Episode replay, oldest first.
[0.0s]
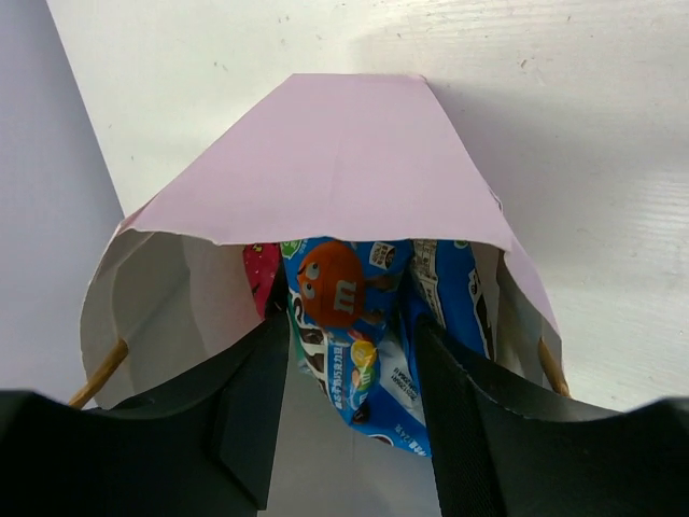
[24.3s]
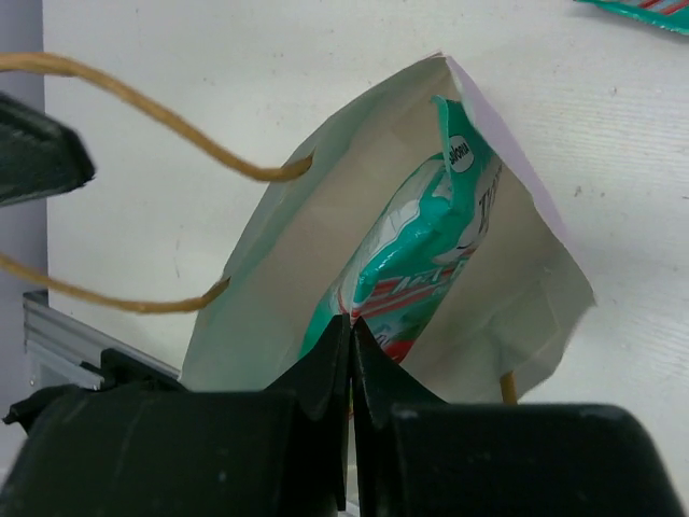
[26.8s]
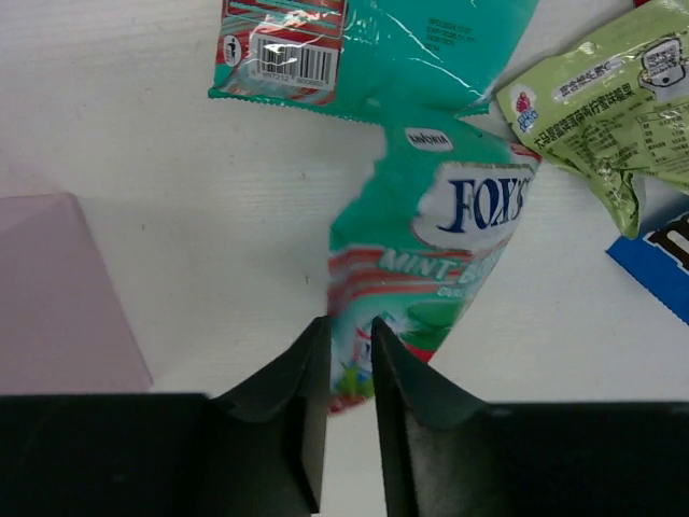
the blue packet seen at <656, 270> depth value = 22.6 centimeters
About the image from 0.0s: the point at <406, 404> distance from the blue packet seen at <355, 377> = 2.4 centimeters
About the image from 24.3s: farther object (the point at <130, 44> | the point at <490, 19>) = The point at <130, 44>
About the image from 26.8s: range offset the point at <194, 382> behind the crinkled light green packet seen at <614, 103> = 11.2 centimeters
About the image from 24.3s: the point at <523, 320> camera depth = 30.9 centimeters
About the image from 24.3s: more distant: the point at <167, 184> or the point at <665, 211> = The point at <167, 184>
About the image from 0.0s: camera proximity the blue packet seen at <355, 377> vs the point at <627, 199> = The blue packet seen at <355, 377>
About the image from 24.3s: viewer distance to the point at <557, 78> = 27.9 centimeters
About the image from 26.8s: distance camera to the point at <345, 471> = 35.5 centimeters
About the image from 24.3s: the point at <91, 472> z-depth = 3.0 centimeters
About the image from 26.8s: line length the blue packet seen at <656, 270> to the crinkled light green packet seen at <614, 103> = 9.4 centimeters
